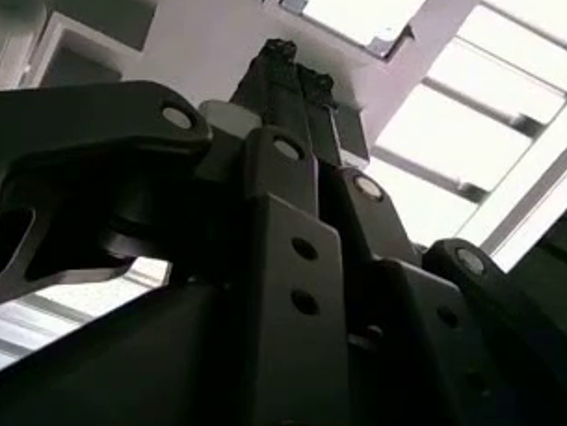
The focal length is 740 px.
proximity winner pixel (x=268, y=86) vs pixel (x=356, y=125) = Pixel (x=268, y=86)
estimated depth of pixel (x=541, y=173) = 340mm
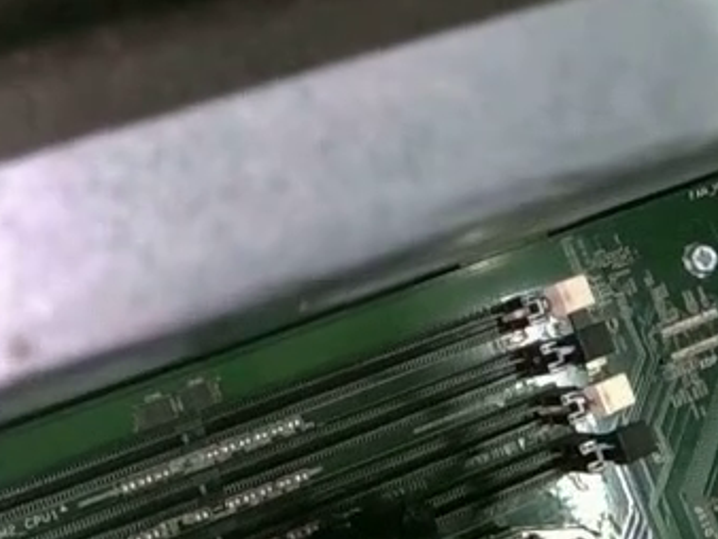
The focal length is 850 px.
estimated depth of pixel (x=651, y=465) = 182mm
